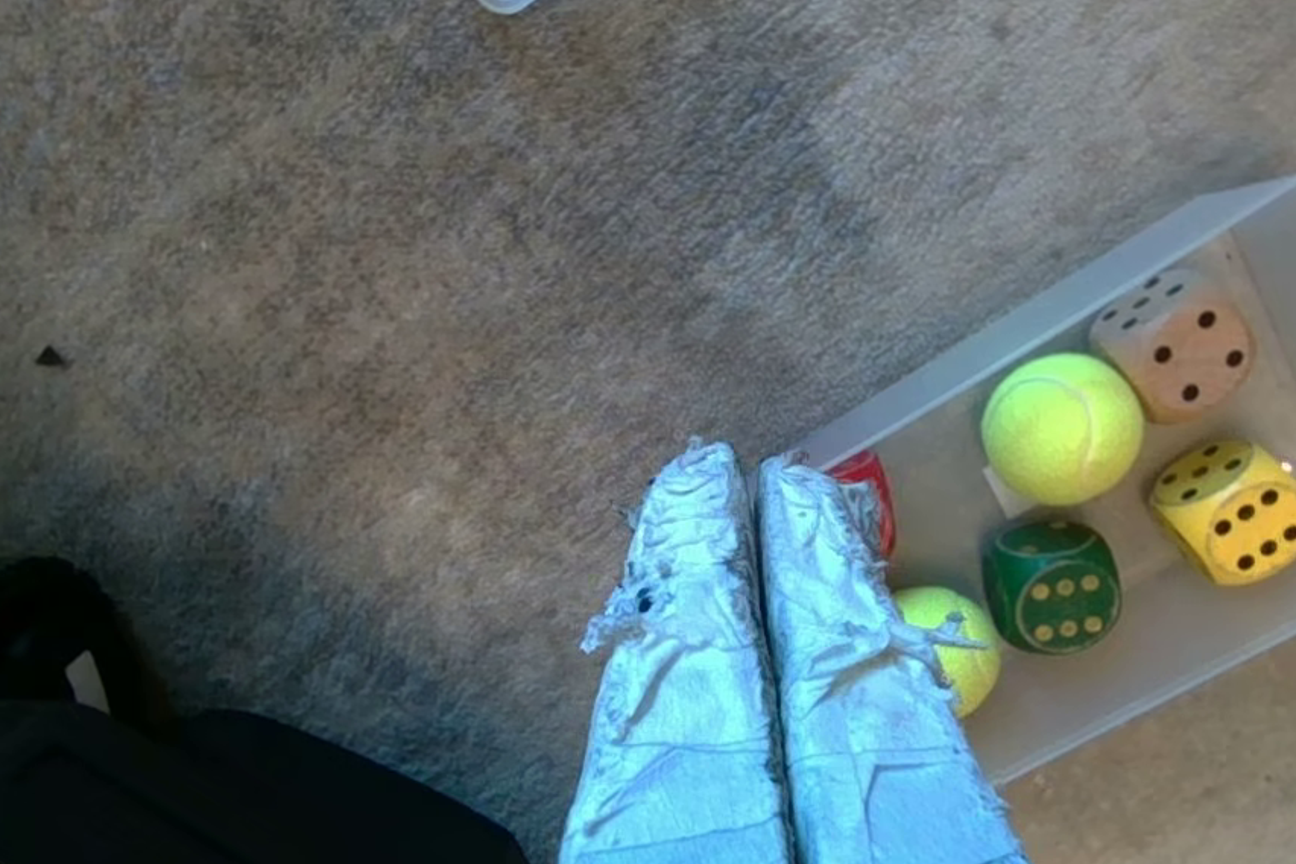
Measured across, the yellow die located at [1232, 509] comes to 5 centimetres.
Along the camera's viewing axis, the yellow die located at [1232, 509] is 42 centimetres out.
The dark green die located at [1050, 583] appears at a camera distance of 43 centimetres.
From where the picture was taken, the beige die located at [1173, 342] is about 39 centimetres away.
